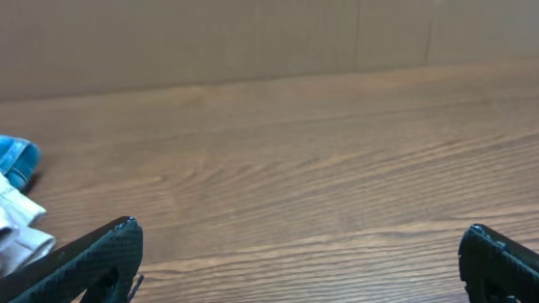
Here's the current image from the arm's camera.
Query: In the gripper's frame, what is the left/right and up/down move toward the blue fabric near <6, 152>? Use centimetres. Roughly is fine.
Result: left: 31 cm / down: 11 cm
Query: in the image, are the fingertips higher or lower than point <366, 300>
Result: higher
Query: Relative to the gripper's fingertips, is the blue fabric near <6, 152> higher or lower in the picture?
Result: higher
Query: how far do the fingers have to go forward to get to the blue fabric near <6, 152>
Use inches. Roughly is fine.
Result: 9 in
